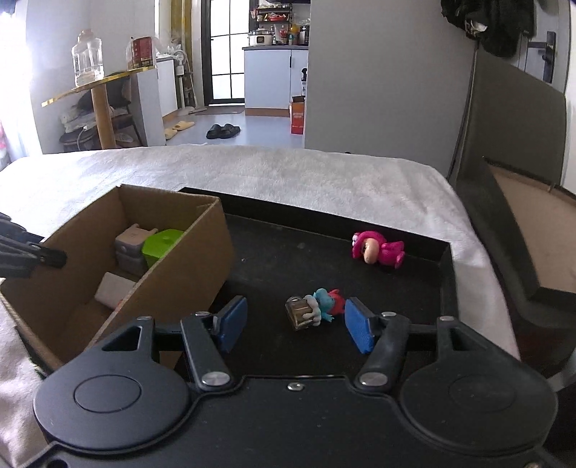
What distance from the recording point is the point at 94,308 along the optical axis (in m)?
0.218

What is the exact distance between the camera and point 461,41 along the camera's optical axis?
2.984ft

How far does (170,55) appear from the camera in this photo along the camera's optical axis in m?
2.236

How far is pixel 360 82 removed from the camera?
119.6cm

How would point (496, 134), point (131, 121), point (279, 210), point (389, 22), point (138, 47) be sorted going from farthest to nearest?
1. point (131, 121)
2. point (389, 22)
3. point (138, 47)
4. point (496, 134)
5. point (279, 210)

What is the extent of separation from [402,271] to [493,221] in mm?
260

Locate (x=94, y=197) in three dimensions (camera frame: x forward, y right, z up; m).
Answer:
(0.436, -0.415, 0.080)

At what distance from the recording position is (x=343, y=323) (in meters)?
0.240

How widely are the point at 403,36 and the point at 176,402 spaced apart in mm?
1513

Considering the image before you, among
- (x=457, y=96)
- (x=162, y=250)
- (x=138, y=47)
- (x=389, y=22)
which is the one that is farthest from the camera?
(x=457, y=96)

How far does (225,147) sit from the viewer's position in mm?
599

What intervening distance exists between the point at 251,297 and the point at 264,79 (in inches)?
100.95

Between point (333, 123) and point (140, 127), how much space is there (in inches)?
49.23

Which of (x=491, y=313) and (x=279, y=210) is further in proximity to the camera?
(x=279, y=210)

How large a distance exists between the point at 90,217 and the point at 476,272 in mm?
452

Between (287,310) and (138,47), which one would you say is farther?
(138,47)

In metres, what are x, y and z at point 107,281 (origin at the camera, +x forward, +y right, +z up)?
(0.218, -0.189, -0.045)

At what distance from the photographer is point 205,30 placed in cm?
229.8

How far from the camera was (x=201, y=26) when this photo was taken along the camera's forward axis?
88.98 inches

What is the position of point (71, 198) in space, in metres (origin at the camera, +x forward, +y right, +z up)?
(0.432, -0.493, 0.084)

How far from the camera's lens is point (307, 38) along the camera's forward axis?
211.0 centimetres

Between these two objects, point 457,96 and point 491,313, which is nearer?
point 491,313

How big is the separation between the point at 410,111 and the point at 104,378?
153.4 centimetres
